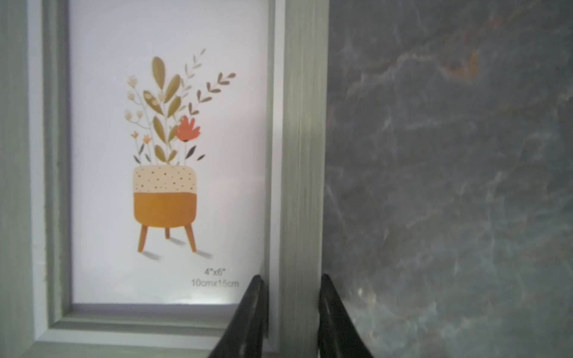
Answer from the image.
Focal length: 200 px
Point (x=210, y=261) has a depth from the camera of 10.3 cm.
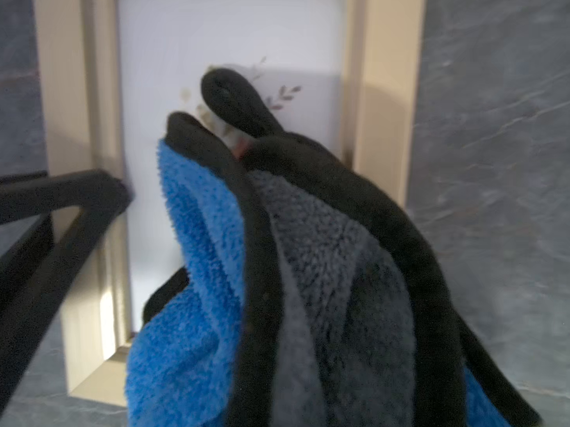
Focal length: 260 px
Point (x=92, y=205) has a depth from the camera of 11.3 cm.
